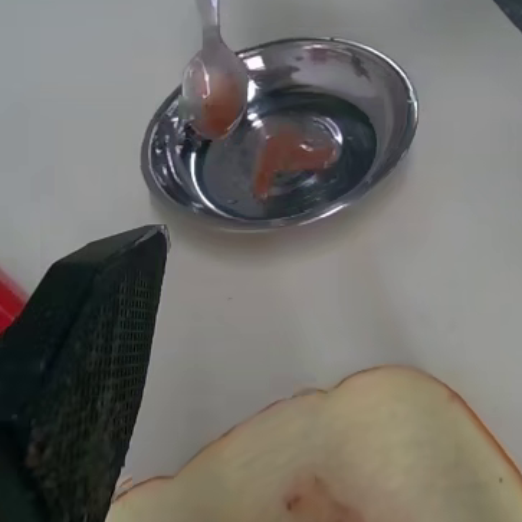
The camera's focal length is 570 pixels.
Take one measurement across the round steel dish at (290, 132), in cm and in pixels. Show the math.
Physical size ≈ 13.7 cm
Opposite edges: (144, 177), (415, 94)
Size in the image = √((415 − 144)² + (177 − 94)²) = 283 px
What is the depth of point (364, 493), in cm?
17.3
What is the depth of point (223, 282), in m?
0.25
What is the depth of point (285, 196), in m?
0.28
